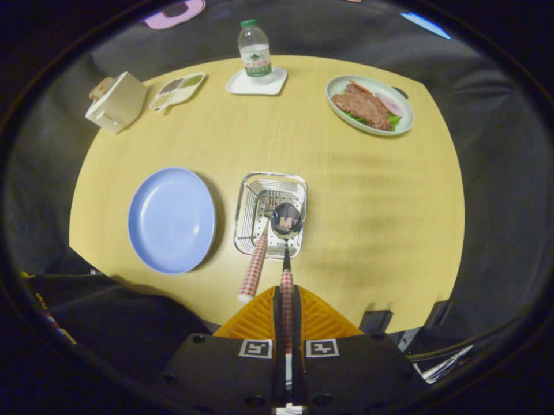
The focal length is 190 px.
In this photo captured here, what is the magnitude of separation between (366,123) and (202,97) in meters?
0.39

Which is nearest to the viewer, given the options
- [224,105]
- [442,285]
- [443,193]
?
[442,285]

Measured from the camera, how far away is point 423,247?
0.843 feet

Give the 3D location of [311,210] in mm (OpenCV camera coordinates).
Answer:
(55, 6, 299)

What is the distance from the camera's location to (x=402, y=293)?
246mm

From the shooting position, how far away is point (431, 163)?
286 mm

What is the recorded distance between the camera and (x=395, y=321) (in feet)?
0.77

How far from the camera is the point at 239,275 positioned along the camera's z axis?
0.30m

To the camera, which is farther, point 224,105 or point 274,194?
point 224,105

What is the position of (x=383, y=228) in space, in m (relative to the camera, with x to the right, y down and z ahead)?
(0.176, 0.039, 0.277)

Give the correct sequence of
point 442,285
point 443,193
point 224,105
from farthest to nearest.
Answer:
point 224,105, point 443,193, point 442,285

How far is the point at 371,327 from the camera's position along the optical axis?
0.22 meters

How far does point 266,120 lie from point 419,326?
57.5 cm

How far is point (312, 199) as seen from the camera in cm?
30.2

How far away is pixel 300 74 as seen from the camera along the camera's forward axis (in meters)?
0.36

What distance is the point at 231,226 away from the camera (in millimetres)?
311

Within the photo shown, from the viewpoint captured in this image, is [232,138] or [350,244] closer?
[350,244]

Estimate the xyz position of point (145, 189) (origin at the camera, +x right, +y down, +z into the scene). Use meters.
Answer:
(-0.269, -0.045, 0.316)

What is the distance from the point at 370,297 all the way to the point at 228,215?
0.29m

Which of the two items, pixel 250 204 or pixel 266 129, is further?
pixel 266 129

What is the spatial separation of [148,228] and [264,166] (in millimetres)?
273

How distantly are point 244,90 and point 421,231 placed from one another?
505 millimetres

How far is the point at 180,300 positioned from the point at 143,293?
11.1 cm
